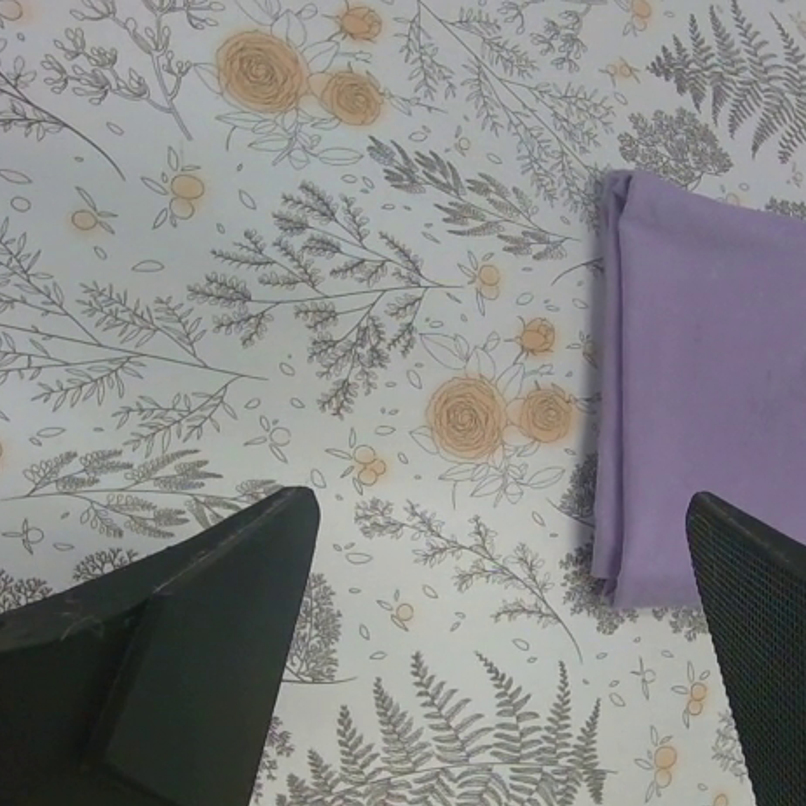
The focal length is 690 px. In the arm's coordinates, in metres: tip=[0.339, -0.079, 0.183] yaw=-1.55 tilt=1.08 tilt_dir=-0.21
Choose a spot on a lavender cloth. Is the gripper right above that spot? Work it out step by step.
Lavender cloth: pixel (770, 341)
Spot straight below the gripper: (354, 521)
Offset right in the image ≈ 0.224 m
Offset up in the image ≈ 0.101 m
Image right, in the arm's axes = (cos(yaw), sin(yaw)) = (cos(-1.55), sin(-1.55)) = (0.021, -1.000)
Image up, in the arm's axes = (-sin(yaw), cos(yaw)) = (1.000, 0.021)
Move = offset right · image right + offset up · image up = 0.224 · (0.021, -1.000) + 0.101 · (1.000, 0.021) = (0.106, -0.222) m
New position = tip + move = (0.339, -0.079) + (0.106, -0.222) = (0.445, -0.301) m
Distance to move = √(0.106² + (-0.222)²) = 0.246 m
Lined up (within 0.02 m)? 0.246 ≥ 0.02, so no
